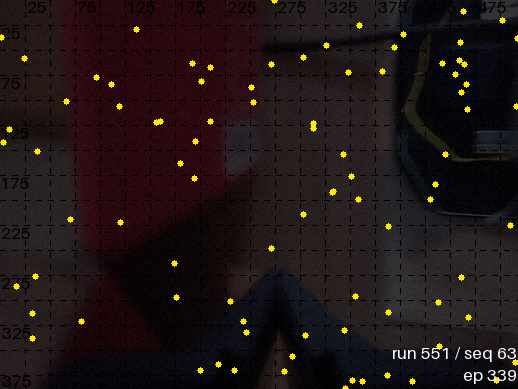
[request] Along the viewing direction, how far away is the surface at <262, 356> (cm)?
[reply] About 9.6 cm.
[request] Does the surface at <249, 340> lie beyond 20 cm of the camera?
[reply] No.
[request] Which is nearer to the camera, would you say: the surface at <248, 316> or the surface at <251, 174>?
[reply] The surface at <248, 316>, I think.
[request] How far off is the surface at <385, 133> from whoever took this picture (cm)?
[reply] 16.7 cm or so.
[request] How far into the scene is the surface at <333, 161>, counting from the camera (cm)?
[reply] Close to 17.6 cm.
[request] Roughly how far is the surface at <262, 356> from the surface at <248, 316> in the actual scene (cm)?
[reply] Roughly 1.2 cm in a straight line.
